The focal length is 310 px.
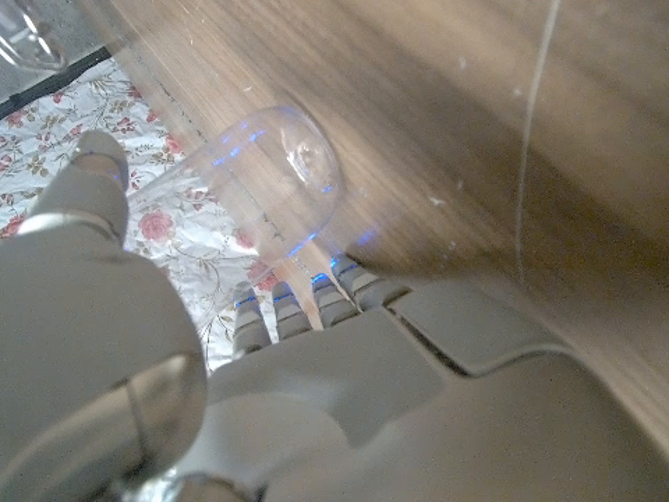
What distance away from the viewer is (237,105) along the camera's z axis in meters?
0.209

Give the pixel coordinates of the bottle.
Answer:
(266,181)

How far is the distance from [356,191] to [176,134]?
590 millimetres

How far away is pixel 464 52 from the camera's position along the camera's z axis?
0.075m

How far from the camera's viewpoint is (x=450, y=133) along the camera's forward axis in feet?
0.296

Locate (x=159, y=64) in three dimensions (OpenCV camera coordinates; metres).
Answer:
(-0.205, -0.200, 0.342)

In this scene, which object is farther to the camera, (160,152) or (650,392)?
(160,152)

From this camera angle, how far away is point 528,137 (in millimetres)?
76

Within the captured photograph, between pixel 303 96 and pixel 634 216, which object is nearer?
pixel 634 216

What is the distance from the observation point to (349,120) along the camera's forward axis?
0.122m

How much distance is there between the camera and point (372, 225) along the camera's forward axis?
0.155 metres

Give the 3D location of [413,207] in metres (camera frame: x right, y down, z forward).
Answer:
(0.028, -0.015, 0.122)

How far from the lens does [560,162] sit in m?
0.074

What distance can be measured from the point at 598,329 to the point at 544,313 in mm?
13

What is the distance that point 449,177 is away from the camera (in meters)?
0.100

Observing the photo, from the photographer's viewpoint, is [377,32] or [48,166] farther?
[48,166]

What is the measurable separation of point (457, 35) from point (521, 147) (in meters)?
0.027
